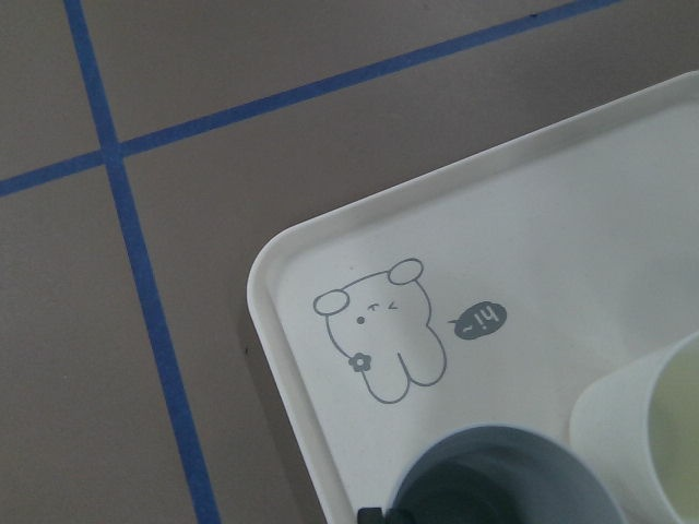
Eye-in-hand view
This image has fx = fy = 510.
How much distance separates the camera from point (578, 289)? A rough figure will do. Roughly 26 cm
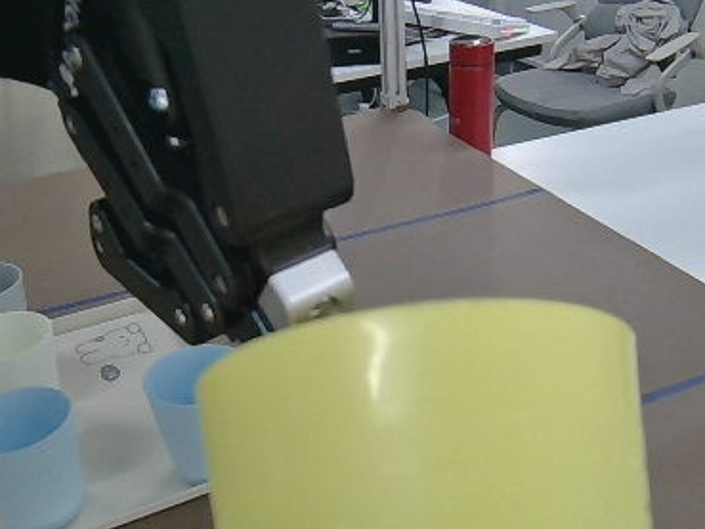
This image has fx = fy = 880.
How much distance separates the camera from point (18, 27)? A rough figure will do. Roughly 23 cm
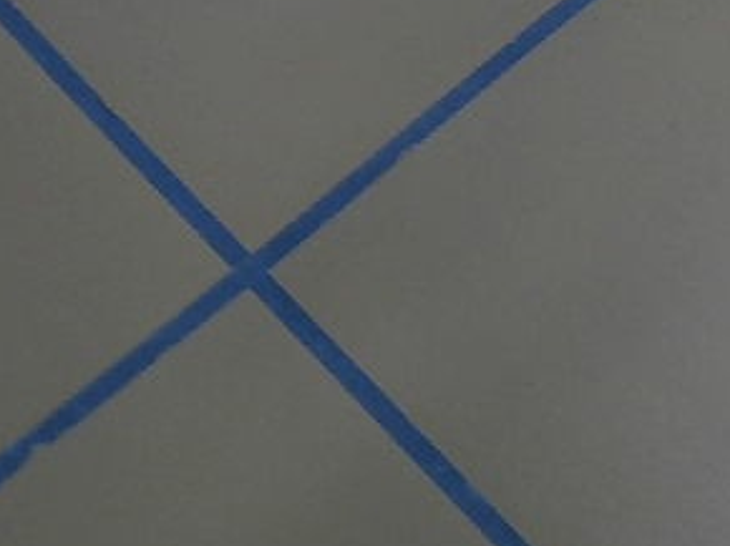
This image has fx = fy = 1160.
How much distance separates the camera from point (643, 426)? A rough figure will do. Roughly 46 cm
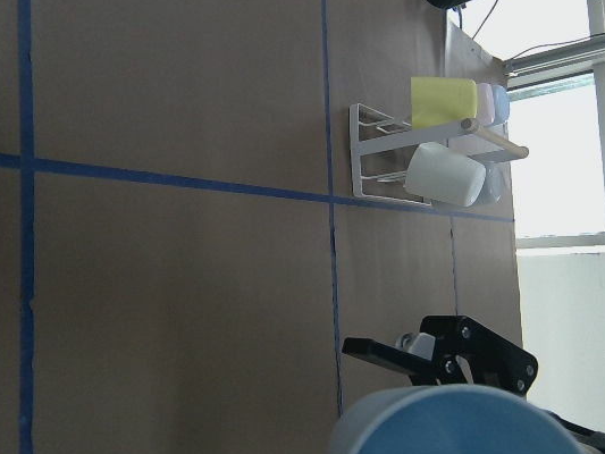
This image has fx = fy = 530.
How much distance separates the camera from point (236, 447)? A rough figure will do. Roughly 53 cm
